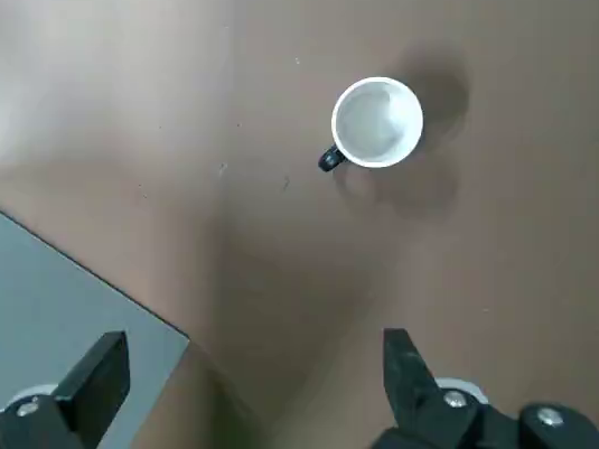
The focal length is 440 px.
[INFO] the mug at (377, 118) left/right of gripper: Right
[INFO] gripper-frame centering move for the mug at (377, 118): 5 in right and 4 in up
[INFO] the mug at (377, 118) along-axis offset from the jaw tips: 16 in
